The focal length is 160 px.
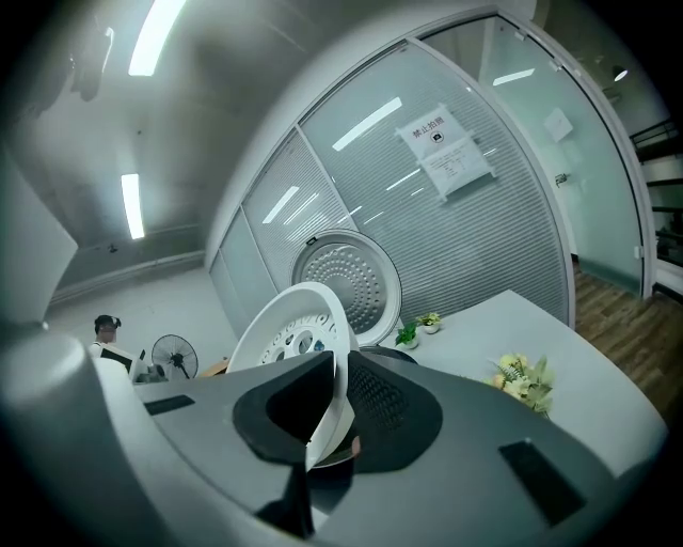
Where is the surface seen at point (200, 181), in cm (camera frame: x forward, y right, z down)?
(185.8, -219.6, -144.2)

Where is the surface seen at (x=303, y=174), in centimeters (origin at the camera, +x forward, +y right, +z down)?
(110.2, -27.0, -74.4)

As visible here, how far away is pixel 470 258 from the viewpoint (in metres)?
0.719

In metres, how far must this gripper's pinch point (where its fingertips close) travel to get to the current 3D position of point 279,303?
0.120

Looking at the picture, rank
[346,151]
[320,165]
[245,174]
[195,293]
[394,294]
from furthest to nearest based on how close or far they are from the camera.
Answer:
[195,293] > [245,174] > [320,165] > [346,151] > [394,294]

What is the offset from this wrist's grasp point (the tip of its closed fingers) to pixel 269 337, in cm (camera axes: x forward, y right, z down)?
(10.5, -9.3, 4.0)

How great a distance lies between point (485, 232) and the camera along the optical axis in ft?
2.124

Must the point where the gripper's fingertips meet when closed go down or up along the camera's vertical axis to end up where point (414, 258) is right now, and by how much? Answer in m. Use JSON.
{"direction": "up", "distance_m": 0.135}

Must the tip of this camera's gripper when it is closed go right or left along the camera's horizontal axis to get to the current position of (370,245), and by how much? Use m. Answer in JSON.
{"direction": "right", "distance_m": 0.066}

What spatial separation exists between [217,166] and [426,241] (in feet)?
8.873

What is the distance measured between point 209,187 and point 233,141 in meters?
0.911

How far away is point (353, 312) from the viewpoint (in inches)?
13.39

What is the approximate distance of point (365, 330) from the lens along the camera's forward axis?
1.091ft

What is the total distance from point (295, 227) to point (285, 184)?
38.2 cm

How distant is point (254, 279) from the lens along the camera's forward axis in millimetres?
1804

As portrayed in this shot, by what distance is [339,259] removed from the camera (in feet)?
1.104

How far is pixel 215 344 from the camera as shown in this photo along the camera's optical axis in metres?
2.438

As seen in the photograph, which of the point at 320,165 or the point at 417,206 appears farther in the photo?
the point at 320,165

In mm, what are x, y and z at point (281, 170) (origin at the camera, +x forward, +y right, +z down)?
(1205, -497, -877)

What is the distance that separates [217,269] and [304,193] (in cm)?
234.8

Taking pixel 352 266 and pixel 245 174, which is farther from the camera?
pixel 245 174

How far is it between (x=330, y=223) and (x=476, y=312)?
97.6 centimetres

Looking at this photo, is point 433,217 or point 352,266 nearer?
point 352,266

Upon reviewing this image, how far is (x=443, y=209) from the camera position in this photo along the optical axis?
73.2 centimetres

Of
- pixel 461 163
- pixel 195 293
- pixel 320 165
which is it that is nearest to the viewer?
pixel 461 163

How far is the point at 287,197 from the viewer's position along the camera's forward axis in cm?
123.6

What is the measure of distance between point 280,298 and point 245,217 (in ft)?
6.011
